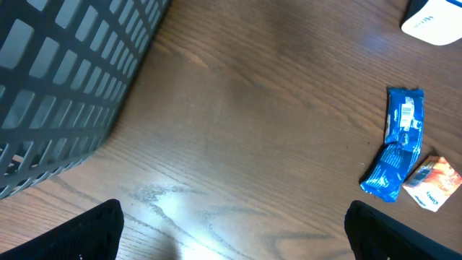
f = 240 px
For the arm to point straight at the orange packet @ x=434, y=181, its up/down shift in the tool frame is 0.159 m down.
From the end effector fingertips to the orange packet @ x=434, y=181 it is 0.418 m.
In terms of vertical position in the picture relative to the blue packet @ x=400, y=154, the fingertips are further down.
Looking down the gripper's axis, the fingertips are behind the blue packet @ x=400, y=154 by 0.246 m.
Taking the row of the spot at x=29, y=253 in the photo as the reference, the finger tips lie above it.
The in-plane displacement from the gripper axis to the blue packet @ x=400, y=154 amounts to 0.268 m to the right and 0.125 m down.
